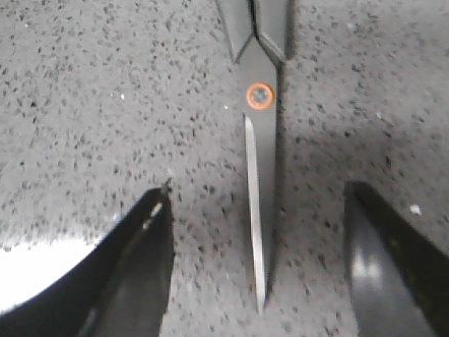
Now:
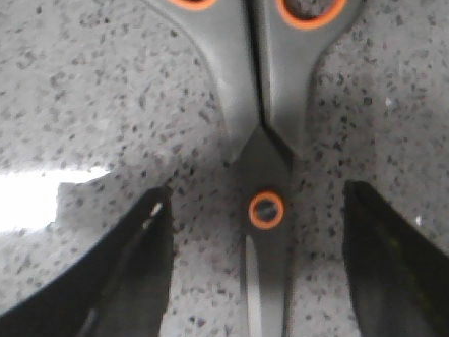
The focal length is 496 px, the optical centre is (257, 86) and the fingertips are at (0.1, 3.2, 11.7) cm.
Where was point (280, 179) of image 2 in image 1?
[269, 75]
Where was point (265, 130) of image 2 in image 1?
[258, 40]
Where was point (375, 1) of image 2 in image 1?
out of view
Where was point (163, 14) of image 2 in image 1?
out of view
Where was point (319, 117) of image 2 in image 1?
[298, 36]
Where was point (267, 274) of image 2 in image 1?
[262, 146]
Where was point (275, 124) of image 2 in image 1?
[264, 34]
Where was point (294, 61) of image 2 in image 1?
out of view
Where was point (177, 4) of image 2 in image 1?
out of view
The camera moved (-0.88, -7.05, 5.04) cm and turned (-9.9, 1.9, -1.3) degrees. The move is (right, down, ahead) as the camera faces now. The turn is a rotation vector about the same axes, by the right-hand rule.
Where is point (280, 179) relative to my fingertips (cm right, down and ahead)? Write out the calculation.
Match in image 1: (269, 75)
Lens distortion: small
Without the rotation = (269, 75) rotated by (9.9, -1.9, 1.3) degrees = (254, -12)
Parallax in y = -12 − 179 = -191 px
Pixels from centre = -12 − 86 = -98 px
Depth = (focal length × move down − pixels from centre × move ahead) ÷ parallax = (496 × (-7.05) − (-98) × 5.04) ÷ (-191) = (-3496.8 − (-493.92)) ÷ (-191) = -3002.88 ÷ (-191) = 15.7 cm
Right of the camera = (x − centre x) × depth ÷ focal length = (280 − 257) × 15.7 ÷ 496 = 0.7 cm
Down from the camera = (y − centre y) × depth ÷ focal length = (179 − 86) × 15.7 ÷ 496 = 2.9 cm
From the fingertips = (right, down, depth) − fingertips = (0.7, 2.9, 15.7) − (0.1, 3.2, 11.7) = (0.6, -0.3, 4.0) cm
Between the fingers? no
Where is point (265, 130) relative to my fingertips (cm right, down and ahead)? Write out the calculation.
Match in image 1: (258, 40)
Lens distortion: small
Without the rotation = (258, 40) rotated by (9.9, -1.9, 1.3) degrees = (243, -49)
Parallax in y = -49 − 130 = -179 px
Pixels from centre = -49 − 86 = -135 px
Depth = (focal length × move down − pixels from centre × move ahead) ÷ parallax = (496 × (-7.05) − (-135) × 5.04) ÷ (-179) = (-3496.8 − (-680.4)) ÷ (-179) = -2816.4 ÷ (-179) = 15.7 cm
Right of the camera = (x − centre x) × depth ÷ focal length = (265 − 257) × 15.7 ÷ 496 = 0.3 cm
Down from the camera = (y − centre y) × depth ÷ focal length = (130 − 86) × 15.7 ÷ 496 = 1.4 cm
From the fingertips = (right, down, depth) − fingertips = (0.3, 1.4, 15.7) − (0.1, 3.2, 11.7) = (0.2, -1.8, 4.0) cm
Between the fingers? no
